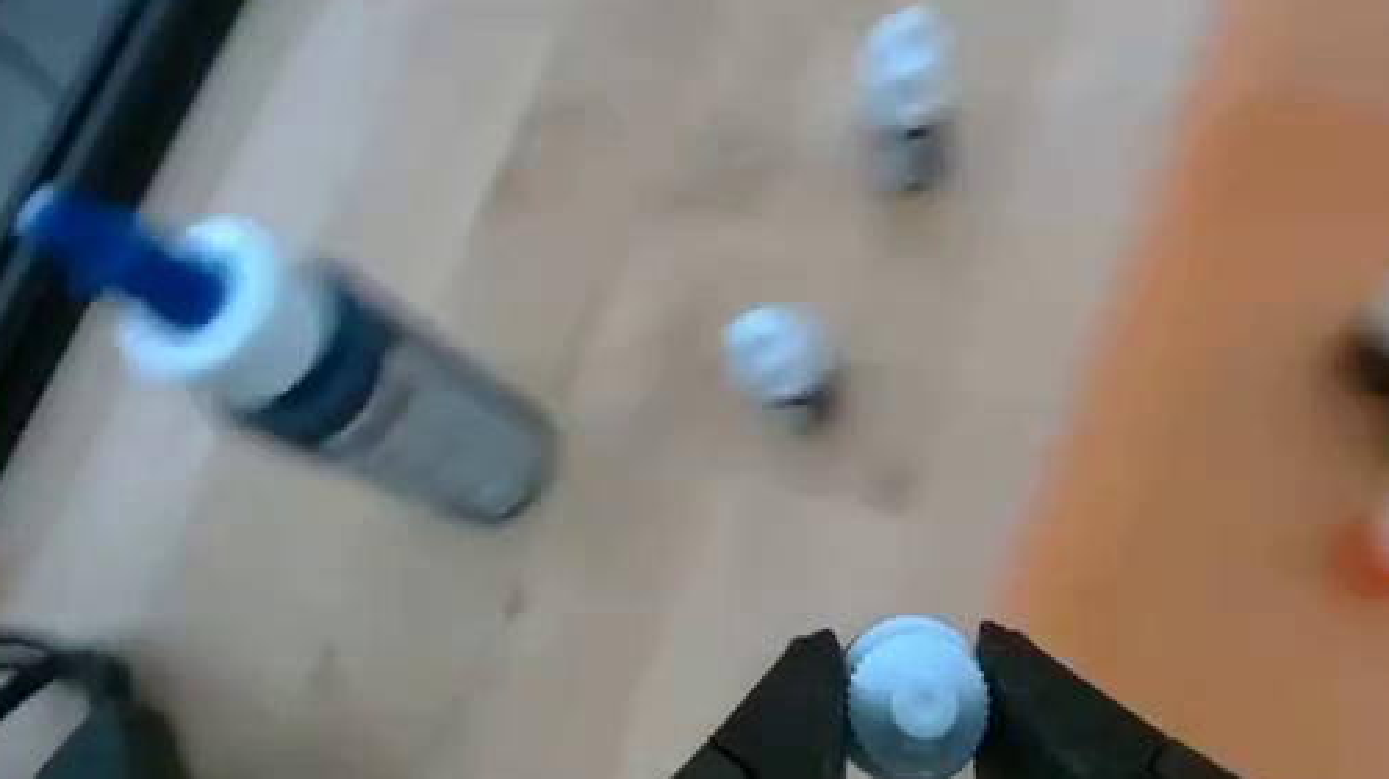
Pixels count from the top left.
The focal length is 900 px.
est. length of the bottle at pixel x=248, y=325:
0.116 m
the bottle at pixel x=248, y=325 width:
0.031 m
